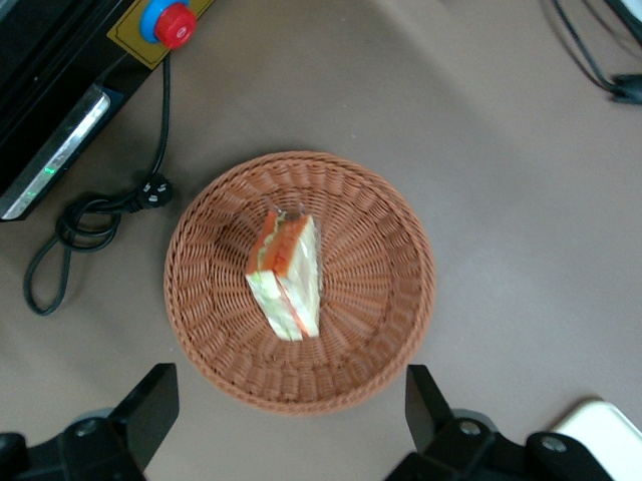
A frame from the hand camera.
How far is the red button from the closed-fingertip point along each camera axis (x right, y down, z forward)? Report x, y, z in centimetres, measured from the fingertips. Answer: (-12.6, -25.7, 19.2)
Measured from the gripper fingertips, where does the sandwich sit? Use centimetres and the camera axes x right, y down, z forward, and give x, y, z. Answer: (-2.1, -2.5, 17.7)
